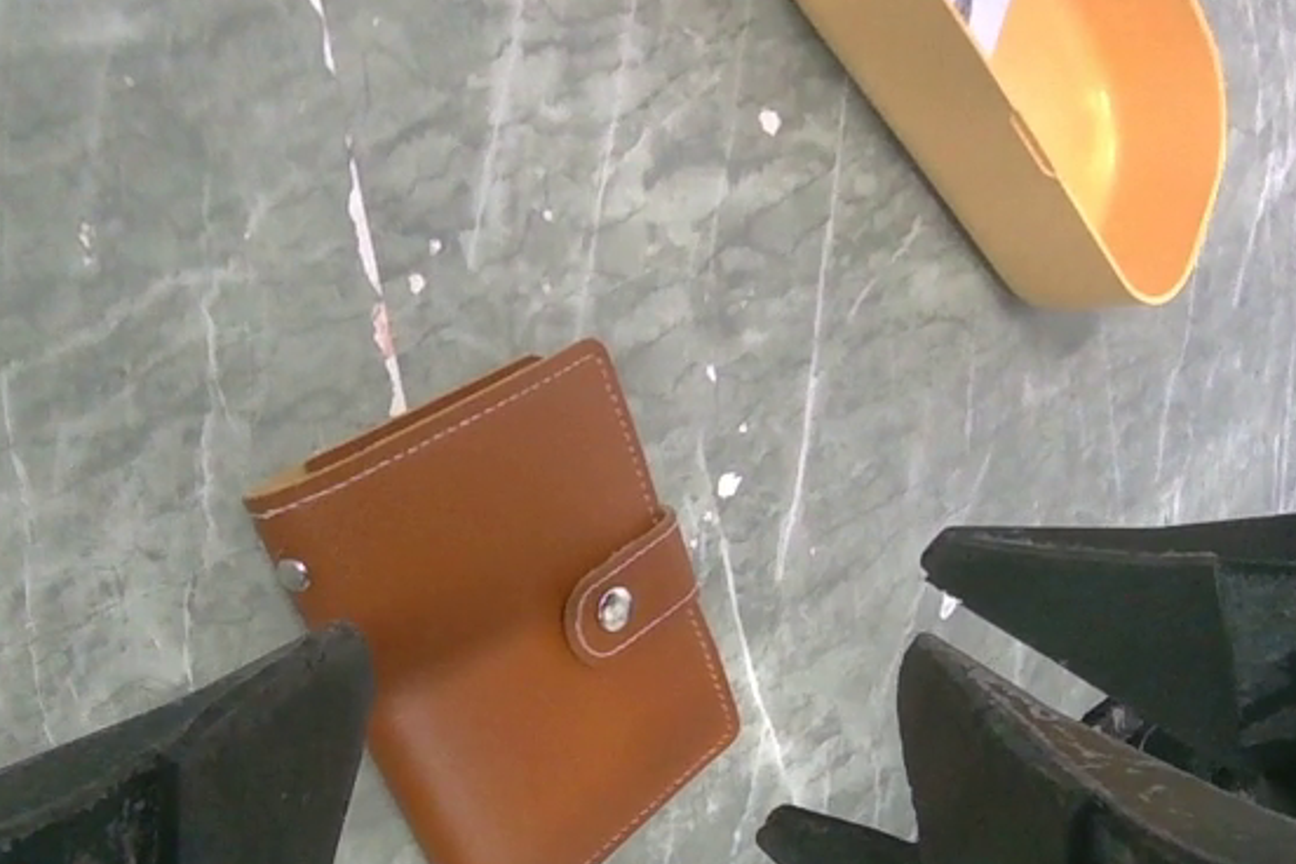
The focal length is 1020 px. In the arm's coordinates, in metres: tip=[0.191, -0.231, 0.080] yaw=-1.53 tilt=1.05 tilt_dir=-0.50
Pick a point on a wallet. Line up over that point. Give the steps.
Wallet: pixel (470, 531)
Where the gripper would land: (434, 603)
Offset right in the image ≈ 0.007 m
Offset up in the image ≈ 0.014 m
Image right, in the arm's axes = (cos(yaw), sin(yaw)) = (cos(-1.53), sin(-1.53)) = (0.041, -0.999)
Image up, in the arm's axes = (-sin(yaw), cos(yaw)) = (0.999, 0.041)
Move = offset right × image right + offset up × image up = 0.007 × (0.041, -0.999) + 0.014 × (0.999, 0.041) = (0.014, -0.006) m
Goal = tip + move = (0.191, -0.231) + (0.014, -0.006) = (0.205, -0.237) m
Length of the move = √(0.014² + (-0.006)²) = 0.015 m
Already lined up (within 0.02 m)? 0.015 < 0.02, so yes
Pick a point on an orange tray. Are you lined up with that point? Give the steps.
Orange tray: pixel (1078, 142)
Where the gripper would land: (434, 603)
Offset right in the image ≈ 0.250 m
Offset up in the image ≈ 0.144 m
Image right, in the arm's axes = (cos(yaw), sin(yaw)) = (cos(-1.53), sin(-1.53)) = (0.041, -0.999)
Image up, in the arm's axes = (-sin(yaw), cos(yaw)) = (0.999, 0.041)
Move = offset right × image right + offset up × image up = 0.250 × (0.041, -0.999) + 0.144 × (0.999, 0.041) = (0.154, -0.244) m
Goal = tip + move = (0.191, -0.231) + (0.154, -0.244) = (0.345, -0.475) m
Length of the move = √(0.154² + (-0.244)²) = 0.289 m
Lined up (within 0.02 m)? 0.289 ≥ 0.02, so no
